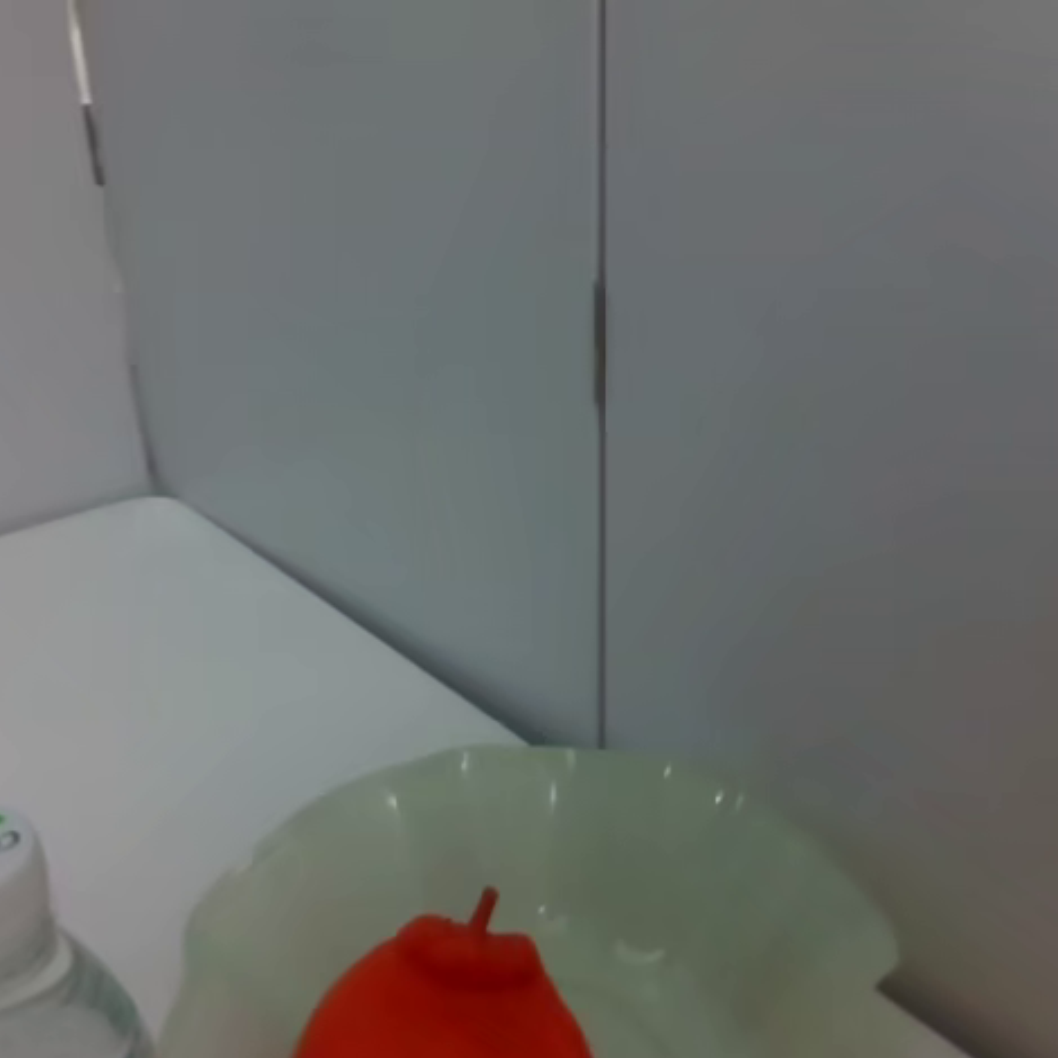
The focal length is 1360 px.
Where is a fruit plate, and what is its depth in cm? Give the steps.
Location: (712, 951)
Endpoints: (194, 913), (881, 913)
Span in the image = 881 − 194 = 687 px
True span ≈ 21.1 cm
Distance = focal length × true span / span in the image = 1360 × 21.1 / 687 = 41.8 cm
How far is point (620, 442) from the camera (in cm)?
50.2
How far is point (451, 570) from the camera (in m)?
0.622
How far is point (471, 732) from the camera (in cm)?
60.5
